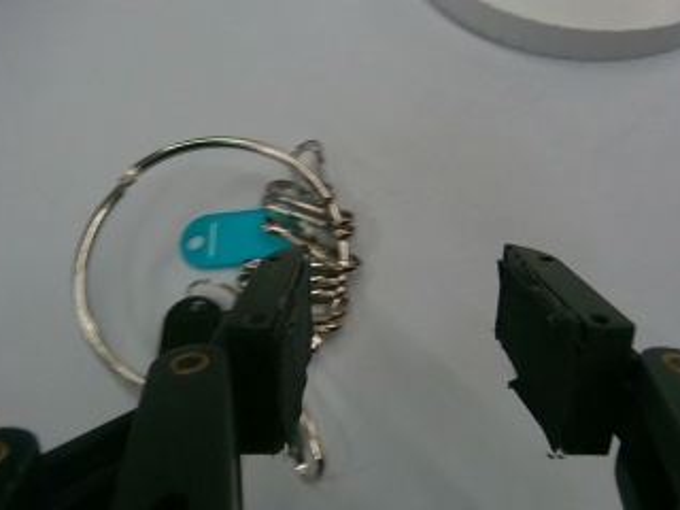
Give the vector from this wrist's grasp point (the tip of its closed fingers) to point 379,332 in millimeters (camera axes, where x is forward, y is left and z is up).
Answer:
(45, 2, -20)

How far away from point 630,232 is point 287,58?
160mm

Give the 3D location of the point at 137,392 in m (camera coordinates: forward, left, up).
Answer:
(0.157, 0.067, -0.045)

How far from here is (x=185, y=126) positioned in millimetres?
200

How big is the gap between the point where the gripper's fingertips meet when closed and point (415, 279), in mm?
53

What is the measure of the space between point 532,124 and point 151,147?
158 millimetres

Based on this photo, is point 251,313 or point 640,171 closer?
point 251,313

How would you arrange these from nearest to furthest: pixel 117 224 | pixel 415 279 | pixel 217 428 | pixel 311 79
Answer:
1. pixel 217 428
2. pixel 415 279
3. pixel 117 224
4. pixel 311 79

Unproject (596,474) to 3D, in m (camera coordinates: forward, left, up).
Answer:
(0.133, -0.077, -0.066)

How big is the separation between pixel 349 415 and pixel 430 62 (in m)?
0.151

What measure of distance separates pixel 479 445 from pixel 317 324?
2.50 inches

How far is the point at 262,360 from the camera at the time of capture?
72mm

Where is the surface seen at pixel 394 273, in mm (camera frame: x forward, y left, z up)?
(165, -20, -6)

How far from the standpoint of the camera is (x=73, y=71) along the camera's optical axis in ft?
0.717

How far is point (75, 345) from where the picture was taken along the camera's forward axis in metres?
0.165

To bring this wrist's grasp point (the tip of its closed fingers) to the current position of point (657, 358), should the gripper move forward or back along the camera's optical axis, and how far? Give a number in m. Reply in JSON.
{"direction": "back", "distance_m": 0.047}

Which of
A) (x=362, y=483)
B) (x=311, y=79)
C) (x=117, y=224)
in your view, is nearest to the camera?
(x=362, y=483)

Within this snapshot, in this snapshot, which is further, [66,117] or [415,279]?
[66,117]

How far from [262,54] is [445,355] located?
0.156 m

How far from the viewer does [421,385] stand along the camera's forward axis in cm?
14.9

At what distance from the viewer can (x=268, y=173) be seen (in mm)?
186

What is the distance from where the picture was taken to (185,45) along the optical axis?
0.219 m

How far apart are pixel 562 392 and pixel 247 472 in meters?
0.106

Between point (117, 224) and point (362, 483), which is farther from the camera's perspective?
point (117, 224)

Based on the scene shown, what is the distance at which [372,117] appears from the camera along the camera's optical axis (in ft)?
0.633

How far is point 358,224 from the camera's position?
174 mm

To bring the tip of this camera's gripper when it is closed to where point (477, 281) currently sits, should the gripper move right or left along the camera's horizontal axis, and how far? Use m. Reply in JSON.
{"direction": "right", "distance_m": 0.033}
